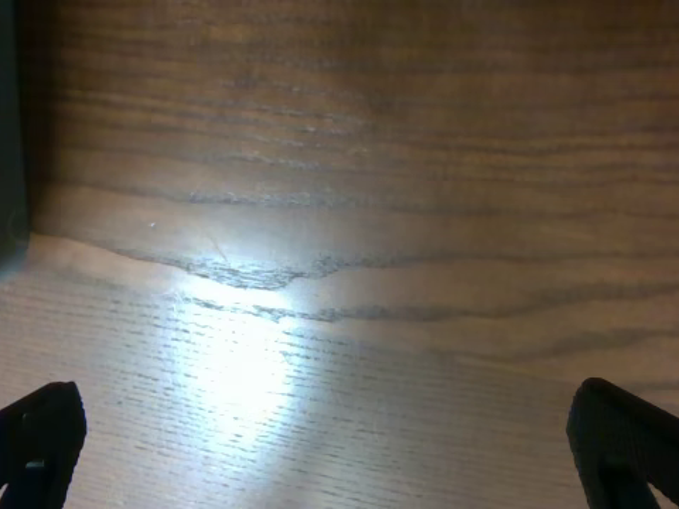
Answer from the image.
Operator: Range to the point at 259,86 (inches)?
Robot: About 7.0 in.
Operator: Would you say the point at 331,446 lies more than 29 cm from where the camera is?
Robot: Nope.
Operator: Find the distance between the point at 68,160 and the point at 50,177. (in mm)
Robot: About 13 mm.
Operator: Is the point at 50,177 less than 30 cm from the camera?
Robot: Yep.
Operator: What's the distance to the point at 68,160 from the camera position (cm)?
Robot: About 19.8 cm.
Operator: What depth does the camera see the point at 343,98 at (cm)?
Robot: About 17.4 cm.
